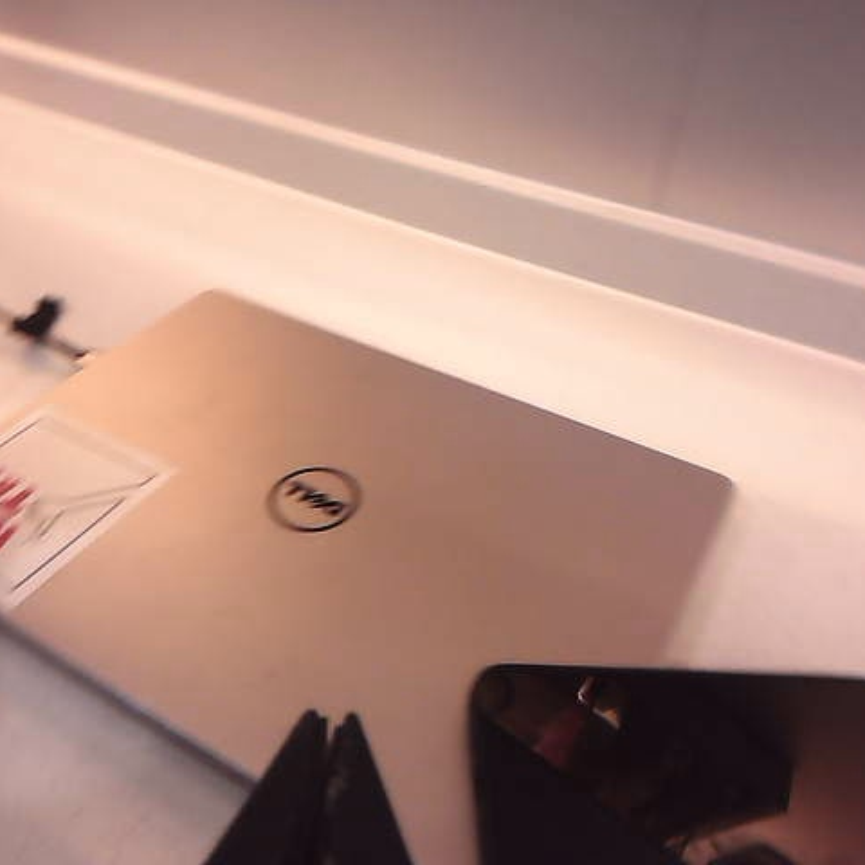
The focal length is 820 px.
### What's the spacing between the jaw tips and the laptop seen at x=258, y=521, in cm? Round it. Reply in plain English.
Distance from the fingertips to the laptop seen at x=258, y=521: 27 cm.

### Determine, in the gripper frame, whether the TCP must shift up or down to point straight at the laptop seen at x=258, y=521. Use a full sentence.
You'd move down.

